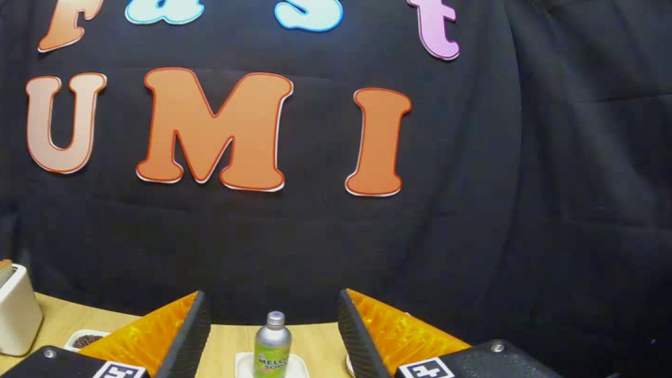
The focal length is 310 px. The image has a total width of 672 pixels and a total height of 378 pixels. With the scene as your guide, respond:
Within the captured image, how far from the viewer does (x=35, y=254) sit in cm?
58.0

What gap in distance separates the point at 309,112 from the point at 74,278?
33.74 inches

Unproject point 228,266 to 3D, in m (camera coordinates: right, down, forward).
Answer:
(-0.253, 0.220, 0.693)

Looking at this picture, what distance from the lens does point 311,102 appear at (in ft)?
2.23

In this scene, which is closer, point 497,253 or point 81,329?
point 81,329

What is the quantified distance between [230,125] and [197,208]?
0.765 ft

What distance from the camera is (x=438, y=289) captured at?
832 millimetres

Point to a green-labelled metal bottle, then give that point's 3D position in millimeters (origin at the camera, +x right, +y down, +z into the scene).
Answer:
(273,349), at (-82, 286, 410)

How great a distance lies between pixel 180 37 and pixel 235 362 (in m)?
0.84

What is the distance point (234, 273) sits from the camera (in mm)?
699

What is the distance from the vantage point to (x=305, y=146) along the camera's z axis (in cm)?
69.1

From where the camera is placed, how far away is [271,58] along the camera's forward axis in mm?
648

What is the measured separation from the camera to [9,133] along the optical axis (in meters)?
0.49

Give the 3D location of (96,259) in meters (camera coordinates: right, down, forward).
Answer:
(-0.622, 0.234, 0.622)

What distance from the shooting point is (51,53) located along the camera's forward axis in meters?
0.49

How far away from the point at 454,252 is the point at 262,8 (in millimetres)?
901

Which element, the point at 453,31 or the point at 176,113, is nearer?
the point at 176,113

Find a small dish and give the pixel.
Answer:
(84, 338)

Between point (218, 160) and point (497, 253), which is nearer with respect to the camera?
point (218, 160)
